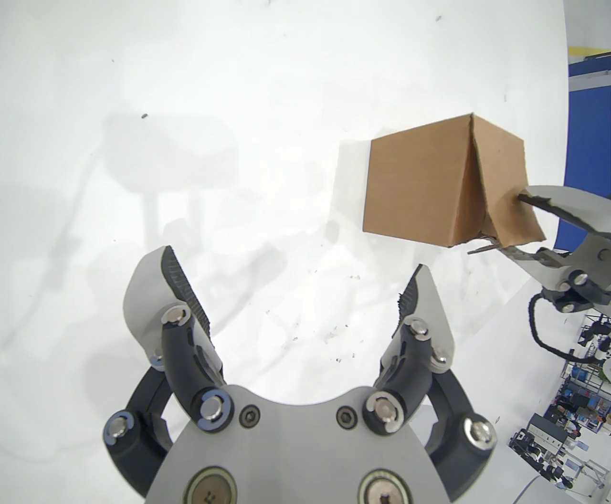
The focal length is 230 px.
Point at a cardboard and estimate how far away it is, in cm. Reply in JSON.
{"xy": [448, 183], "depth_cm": 14.1}
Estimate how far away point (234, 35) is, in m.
0.130
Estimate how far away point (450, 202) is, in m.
0.142
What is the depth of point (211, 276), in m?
0.158
